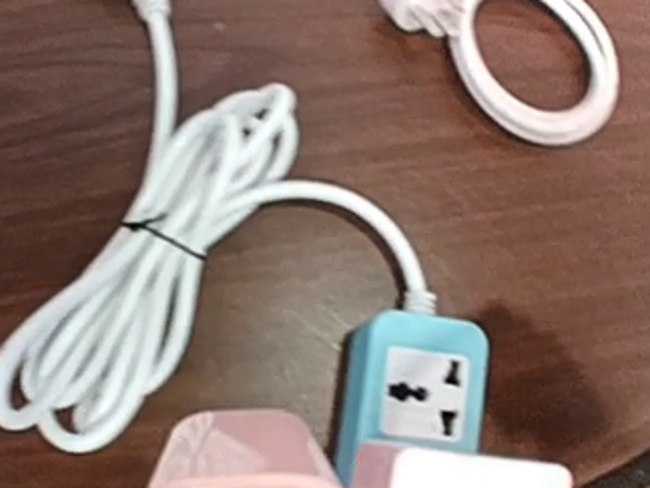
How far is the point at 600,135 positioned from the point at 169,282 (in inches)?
9.26

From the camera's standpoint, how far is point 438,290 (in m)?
0.299

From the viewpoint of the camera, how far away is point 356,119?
0.313 metres

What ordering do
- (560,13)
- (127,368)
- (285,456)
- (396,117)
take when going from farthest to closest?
(560,13) → (396,117) → (127,368) → (285,456)

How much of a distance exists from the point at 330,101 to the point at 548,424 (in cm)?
18.1

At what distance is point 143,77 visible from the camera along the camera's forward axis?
11.80 inches

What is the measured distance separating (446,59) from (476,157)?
5.4 centimetres

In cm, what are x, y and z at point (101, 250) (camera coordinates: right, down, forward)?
(-9.5, 0.2, 27.6)

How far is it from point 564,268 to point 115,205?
0.692 feet

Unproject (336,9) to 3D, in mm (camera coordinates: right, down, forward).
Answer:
(7, -118, 328)

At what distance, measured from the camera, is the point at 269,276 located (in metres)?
0.287

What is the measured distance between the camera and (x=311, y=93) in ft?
1.026

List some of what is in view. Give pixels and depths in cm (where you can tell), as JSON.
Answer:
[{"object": "coiled white cable", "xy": [147, 284]}, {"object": "blue socket", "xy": [416, 384], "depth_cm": 25.5}]

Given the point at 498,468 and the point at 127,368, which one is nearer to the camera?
the point at 498,468

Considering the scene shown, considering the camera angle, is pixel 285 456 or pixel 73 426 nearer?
pixel 285 456

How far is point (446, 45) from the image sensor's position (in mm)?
334

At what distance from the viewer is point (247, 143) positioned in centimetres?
28.3

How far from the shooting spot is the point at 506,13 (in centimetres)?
34.7
